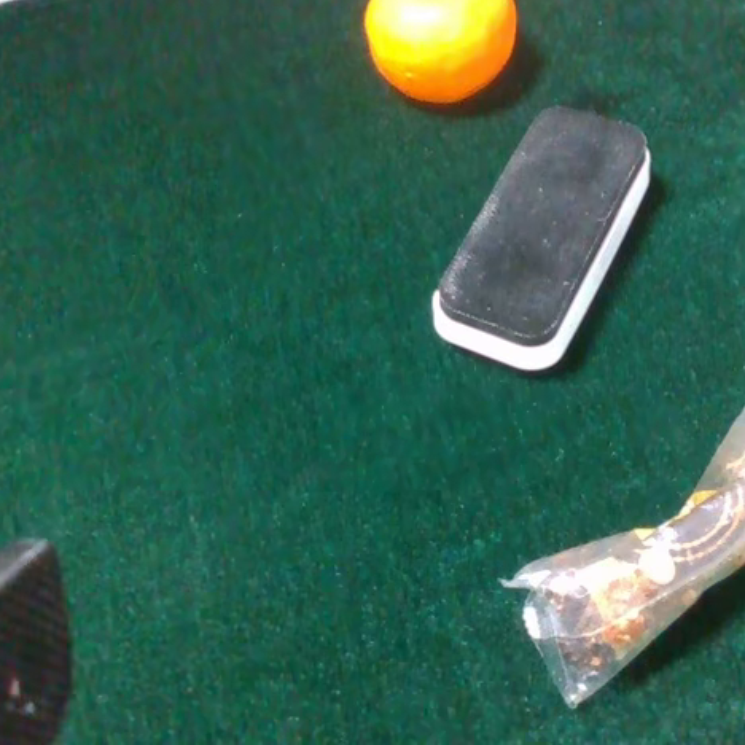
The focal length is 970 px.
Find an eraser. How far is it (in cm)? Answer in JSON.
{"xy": [516, 290], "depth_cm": 40.4}
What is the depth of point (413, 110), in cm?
50.8
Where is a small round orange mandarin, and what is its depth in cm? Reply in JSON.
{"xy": [440, 35], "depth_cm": 46.7}
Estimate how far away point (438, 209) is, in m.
0.470
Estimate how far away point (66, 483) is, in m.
0.409
